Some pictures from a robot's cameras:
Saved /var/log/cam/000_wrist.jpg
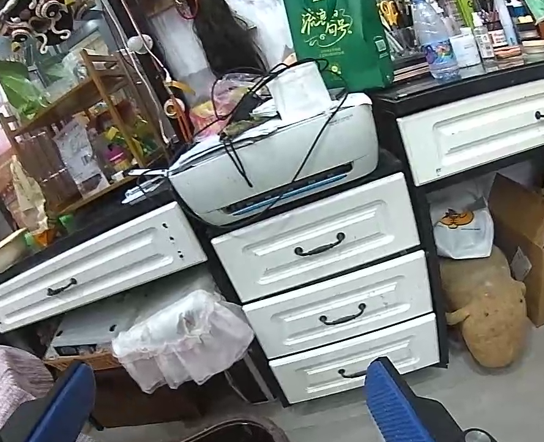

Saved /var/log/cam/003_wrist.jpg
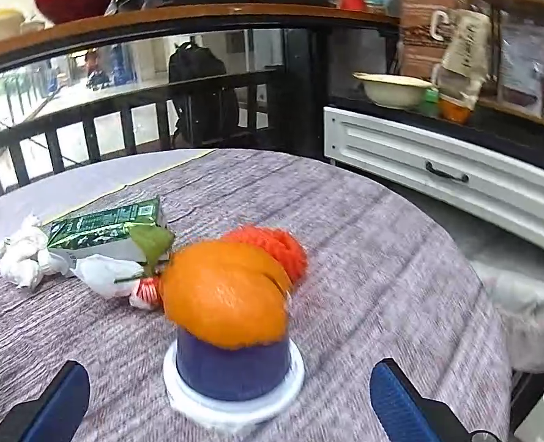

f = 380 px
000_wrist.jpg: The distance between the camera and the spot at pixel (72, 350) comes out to 1.019m.
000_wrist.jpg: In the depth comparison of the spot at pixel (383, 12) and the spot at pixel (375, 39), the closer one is the spot at pixel (375, 39).
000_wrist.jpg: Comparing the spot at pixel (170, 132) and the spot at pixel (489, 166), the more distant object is the spot at pixel (170, 132).
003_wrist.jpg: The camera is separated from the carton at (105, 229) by 0.322m.
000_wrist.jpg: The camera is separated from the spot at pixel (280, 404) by 1.046m.
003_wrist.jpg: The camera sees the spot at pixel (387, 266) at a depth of 0.340m.
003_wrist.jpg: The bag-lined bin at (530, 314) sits 0.642m from the camera.
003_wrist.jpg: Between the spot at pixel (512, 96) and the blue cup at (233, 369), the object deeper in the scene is the spot at pixel (512, 96).
